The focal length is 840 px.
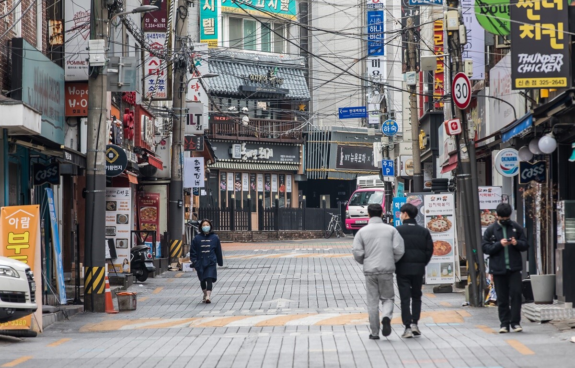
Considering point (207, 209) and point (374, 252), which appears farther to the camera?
point (207, 209)

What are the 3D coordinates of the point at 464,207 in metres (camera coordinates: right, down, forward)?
(3.44, 0.46, 16.31)

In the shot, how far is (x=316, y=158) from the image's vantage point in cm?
5500

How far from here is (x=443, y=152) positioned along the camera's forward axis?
29656mm

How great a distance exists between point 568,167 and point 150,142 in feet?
55.2

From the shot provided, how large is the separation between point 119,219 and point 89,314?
5.68m

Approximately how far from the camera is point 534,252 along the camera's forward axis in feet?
57.9

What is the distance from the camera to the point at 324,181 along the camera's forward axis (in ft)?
189

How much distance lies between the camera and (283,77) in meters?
52.0

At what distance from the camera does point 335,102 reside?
52.6m

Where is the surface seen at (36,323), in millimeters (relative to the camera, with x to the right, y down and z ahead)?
(-3928, 2183, 13133)

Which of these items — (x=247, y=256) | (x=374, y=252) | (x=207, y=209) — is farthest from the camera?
(x=207, y=209)

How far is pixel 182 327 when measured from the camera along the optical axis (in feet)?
45.9

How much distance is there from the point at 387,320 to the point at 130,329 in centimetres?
492

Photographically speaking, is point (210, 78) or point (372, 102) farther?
point (210, 78)

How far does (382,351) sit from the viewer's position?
10180mm

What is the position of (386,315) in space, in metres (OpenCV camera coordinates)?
(1.31, 1.74, 11.14)

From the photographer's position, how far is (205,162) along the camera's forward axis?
4578 centimetres

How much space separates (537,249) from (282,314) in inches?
219

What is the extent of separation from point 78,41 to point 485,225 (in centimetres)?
1017

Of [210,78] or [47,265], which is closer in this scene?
[47,265]

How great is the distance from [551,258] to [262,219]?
34063 mm

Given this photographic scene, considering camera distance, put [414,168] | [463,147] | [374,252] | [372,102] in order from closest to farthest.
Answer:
[374,252] < [463,147] < [414,168] < [372,102]
